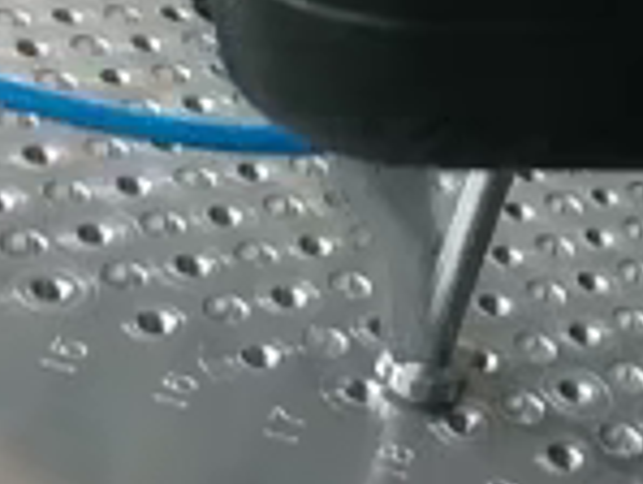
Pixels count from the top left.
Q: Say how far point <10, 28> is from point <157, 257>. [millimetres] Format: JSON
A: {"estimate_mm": 91}
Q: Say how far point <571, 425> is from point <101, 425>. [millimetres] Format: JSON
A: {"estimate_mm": 89}
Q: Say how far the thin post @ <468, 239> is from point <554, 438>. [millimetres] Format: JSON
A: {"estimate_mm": 46}
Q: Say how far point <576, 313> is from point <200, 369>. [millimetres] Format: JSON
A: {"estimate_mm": 87}
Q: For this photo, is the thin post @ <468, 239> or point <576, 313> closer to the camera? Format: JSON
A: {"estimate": "thin post @ <468, 239>"}
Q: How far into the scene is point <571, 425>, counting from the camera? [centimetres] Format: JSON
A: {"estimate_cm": 25.2}
